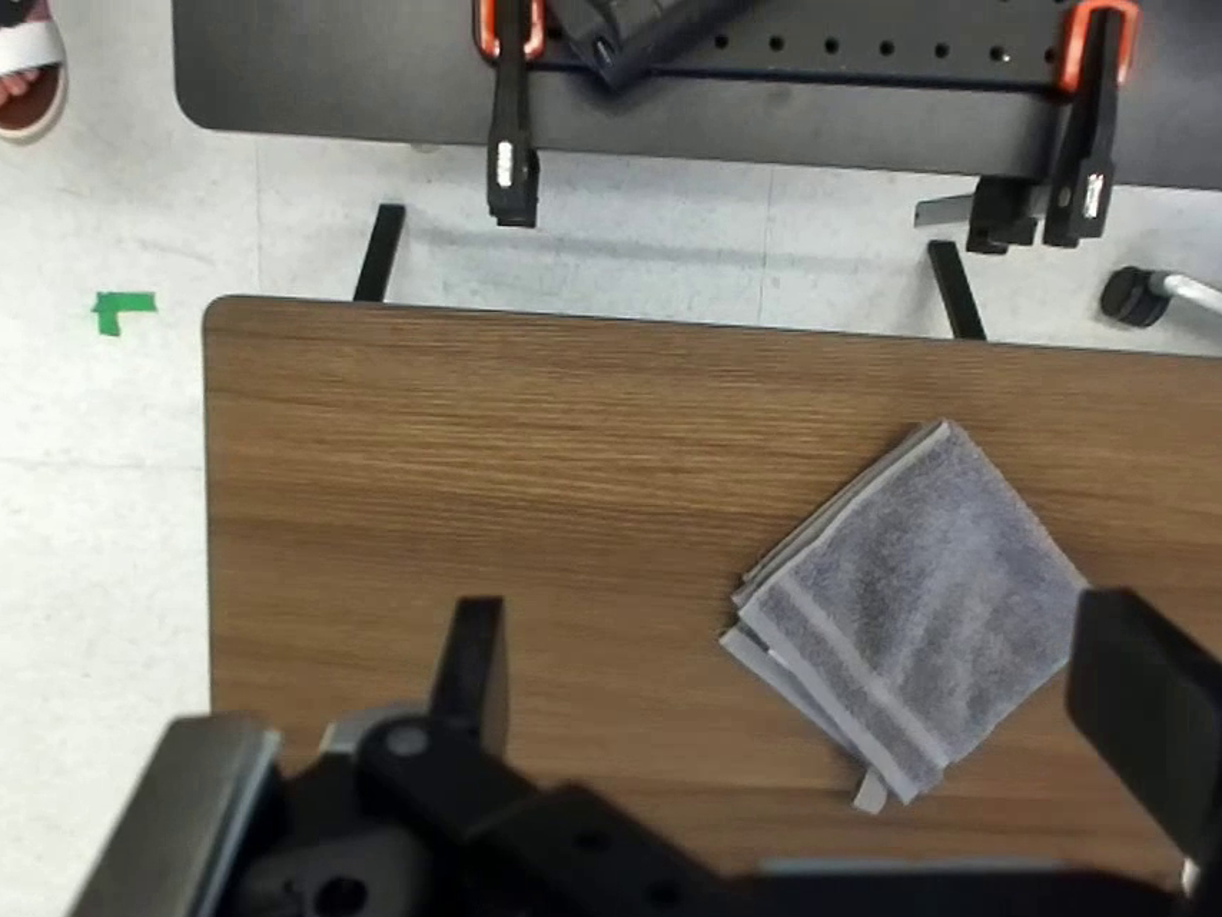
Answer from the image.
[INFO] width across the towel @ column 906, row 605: 17 centimetres
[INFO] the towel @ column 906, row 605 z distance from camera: 61 centimetres
